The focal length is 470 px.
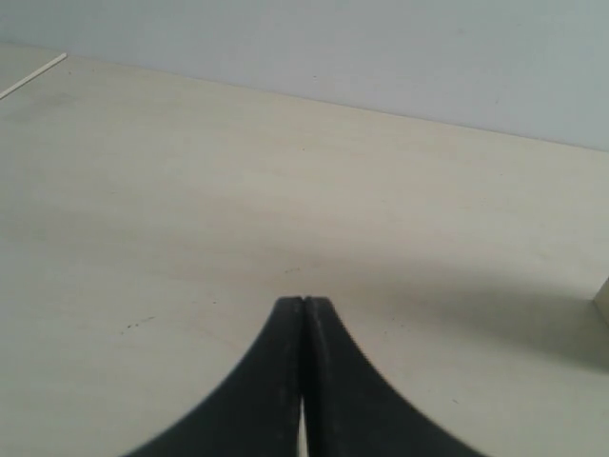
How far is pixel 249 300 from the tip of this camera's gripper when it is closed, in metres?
0.237

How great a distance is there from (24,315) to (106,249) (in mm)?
76

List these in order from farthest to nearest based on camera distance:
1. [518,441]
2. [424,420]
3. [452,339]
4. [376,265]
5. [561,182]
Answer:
[561,182], [376,265], [452,339], [518,441], [424,420]

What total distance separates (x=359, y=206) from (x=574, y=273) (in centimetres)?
20.5

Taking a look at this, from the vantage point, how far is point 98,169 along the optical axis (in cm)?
45.6

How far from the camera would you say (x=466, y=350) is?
341 millimetres

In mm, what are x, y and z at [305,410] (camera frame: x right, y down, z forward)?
(1, 44, 103)

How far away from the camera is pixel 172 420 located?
0.886 feet

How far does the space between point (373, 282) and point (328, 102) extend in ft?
1.177

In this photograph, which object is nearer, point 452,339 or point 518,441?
point 518,441

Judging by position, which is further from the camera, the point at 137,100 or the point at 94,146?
the point at 137,100

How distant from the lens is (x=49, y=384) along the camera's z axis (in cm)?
27.7

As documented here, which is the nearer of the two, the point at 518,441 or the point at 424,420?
the point at 424,420

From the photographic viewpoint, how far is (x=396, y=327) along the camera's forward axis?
1.143ft

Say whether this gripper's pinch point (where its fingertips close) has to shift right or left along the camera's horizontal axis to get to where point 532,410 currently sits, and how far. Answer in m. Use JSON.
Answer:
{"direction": "right", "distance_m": 0.148}

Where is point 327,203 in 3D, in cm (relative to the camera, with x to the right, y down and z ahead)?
(2.5, -0.4, 46.6)

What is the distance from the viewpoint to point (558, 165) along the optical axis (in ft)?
2.010

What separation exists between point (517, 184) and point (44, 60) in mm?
632

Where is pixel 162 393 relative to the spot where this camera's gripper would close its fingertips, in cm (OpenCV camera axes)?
(-8.6, 7.9, 16.3)

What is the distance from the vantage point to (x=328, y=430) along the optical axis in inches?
2.53

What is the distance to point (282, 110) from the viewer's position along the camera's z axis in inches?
24.67

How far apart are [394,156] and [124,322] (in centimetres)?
36.6

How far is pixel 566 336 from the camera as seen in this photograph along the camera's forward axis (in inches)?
14.46

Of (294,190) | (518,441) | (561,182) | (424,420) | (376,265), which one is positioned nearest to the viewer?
(424,420)

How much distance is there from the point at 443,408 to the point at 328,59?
47.4 cm

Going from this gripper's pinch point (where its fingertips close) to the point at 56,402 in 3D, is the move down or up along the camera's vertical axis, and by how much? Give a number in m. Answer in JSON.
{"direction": "down", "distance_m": 0.079}

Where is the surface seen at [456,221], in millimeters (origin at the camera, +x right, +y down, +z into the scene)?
(155, 14, 474)
